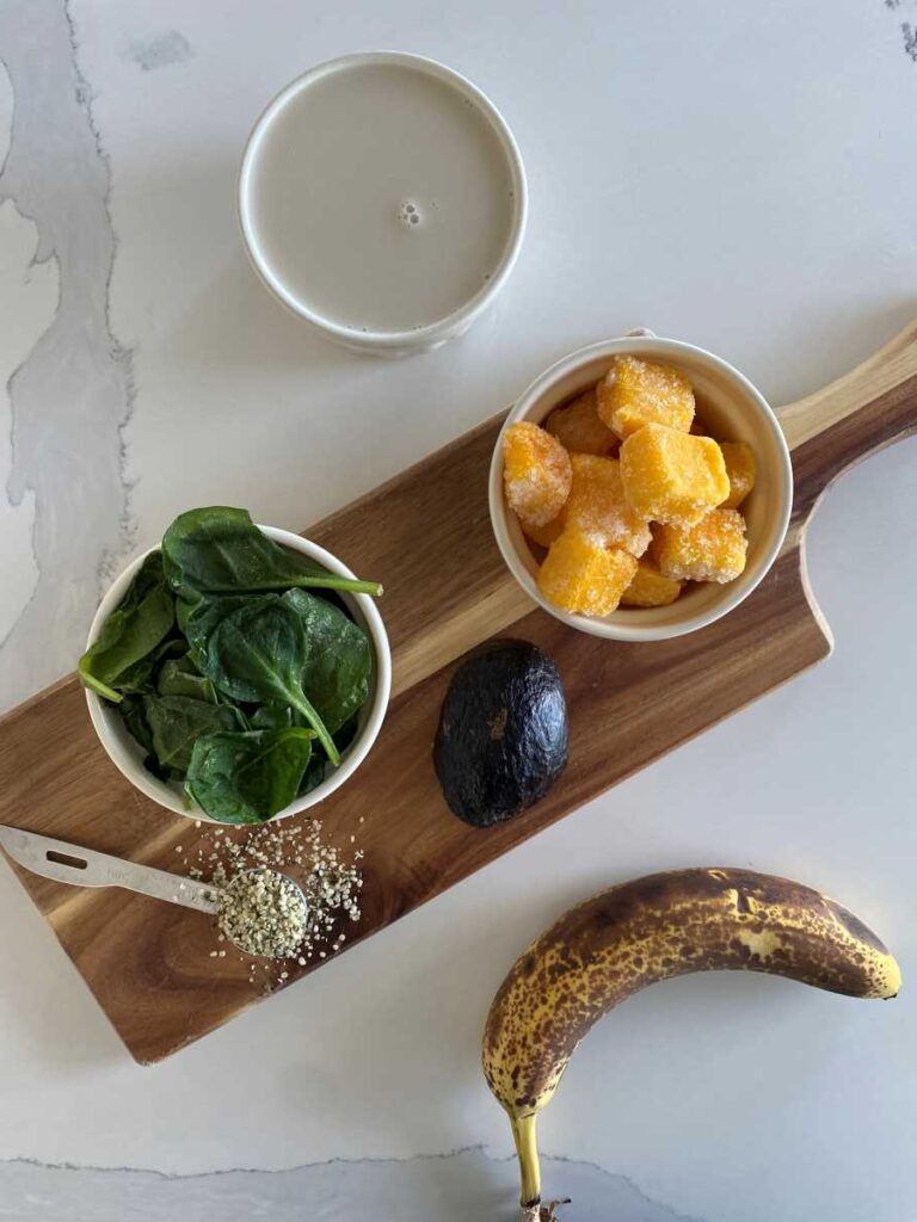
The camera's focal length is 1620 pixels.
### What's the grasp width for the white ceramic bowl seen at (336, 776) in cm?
11.8cm

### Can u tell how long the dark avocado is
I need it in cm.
7.9cm

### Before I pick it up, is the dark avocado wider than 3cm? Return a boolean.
true

